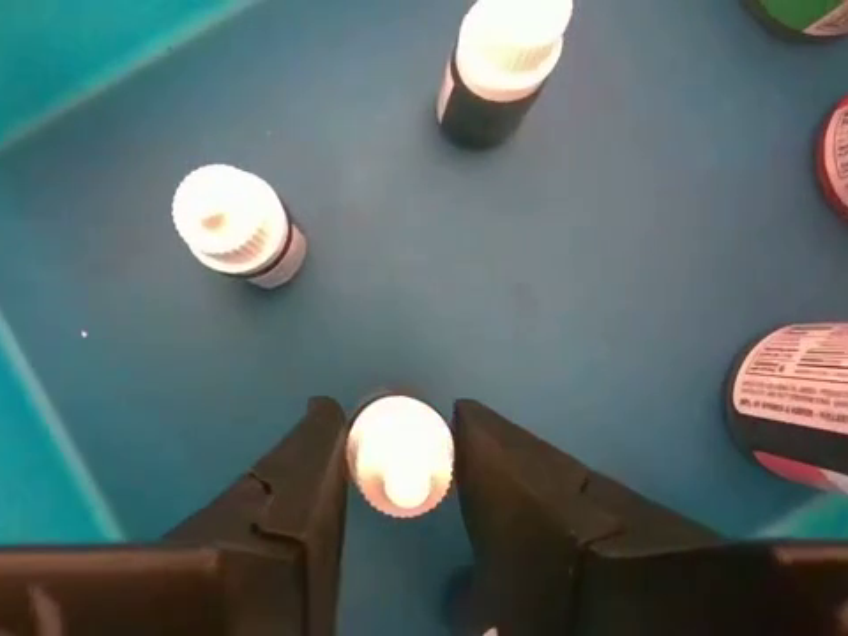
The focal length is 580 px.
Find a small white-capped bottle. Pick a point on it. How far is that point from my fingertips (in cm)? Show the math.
Where the fingertips would meet: pixel (400, 420), depth ~ 10.9 cm
Small white-capped bottle: pixel (400, 440), depth ~ 8.4 cm
Ahead = object depth - fingertip depth = 8.4 - 10.9 = -2.5 cm
Right of the fingertips ~ -0.2 cm
Down from the fingertips ~ -0.1 cm
Straight-line distance = sqrt(ahead**2 + right**2 + down**2) = sqrt((-2.5)**2 + (-0.2)**2 + (-0.1)**2) = 2.5 cm
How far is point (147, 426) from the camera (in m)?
0.130
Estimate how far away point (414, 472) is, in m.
0.081
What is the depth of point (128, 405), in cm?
13.0
